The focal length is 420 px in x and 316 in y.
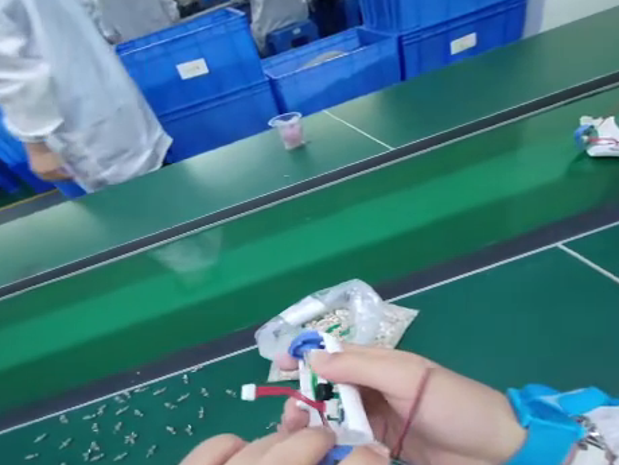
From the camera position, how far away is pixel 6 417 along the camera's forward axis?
0.50 meters

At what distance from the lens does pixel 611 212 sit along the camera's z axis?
574mm

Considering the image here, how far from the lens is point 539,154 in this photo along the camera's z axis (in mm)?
737

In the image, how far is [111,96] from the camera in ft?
3.75

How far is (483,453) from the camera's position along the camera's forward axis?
0.576 ft

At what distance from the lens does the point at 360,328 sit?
15.85 inches

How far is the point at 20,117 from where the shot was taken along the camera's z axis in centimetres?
100.1

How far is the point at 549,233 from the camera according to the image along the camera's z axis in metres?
0.56

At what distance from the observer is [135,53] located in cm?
162.3
